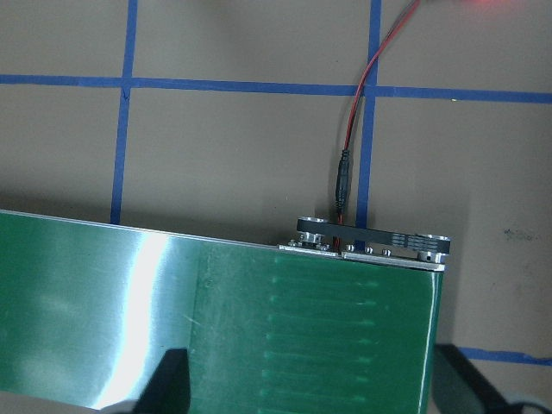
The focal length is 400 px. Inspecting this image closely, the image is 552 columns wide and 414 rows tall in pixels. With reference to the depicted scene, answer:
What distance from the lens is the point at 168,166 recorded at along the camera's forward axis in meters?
0.397

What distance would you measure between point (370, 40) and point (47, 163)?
0.346 metres

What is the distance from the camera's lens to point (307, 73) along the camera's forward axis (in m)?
0.386

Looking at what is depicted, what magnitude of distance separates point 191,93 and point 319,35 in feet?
0.451

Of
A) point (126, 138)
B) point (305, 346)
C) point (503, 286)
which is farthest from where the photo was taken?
point (126, 138)

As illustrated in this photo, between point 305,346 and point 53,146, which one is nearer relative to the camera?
point 305,346

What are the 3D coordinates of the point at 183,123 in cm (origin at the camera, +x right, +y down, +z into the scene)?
(-9.6, -8.2, 39.7)

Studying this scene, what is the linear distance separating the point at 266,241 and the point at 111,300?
0.480 ft

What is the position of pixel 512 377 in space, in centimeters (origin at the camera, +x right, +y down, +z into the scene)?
(21.4, 15.7, 36.5)

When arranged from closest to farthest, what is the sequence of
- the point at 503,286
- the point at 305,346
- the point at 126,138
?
1. the point at 305,346
2. the point at 503,286
3. the point at 126,138

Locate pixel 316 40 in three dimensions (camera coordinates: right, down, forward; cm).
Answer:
(3.6, -16.0, 38.5)

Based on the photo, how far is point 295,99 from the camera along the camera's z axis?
0.387 meters

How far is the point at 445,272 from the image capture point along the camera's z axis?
1.219 ft

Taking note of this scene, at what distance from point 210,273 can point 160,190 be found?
11.9 cm

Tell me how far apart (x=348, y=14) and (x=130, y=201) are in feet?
0.923

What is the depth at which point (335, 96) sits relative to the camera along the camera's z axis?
38.3 cm

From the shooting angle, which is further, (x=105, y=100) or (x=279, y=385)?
(x=105, y=100)

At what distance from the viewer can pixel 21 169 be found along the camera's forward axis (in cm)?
41.2

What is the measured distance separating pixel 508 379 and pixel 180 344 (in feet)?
0.977

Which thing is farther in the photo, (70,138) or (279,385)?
(70,138)

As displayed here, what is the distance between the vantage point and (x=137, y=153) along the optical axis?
401 millimetres

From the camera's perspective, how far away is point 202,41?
1.299 ft

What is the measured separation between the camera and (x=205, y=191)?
0.394 metres
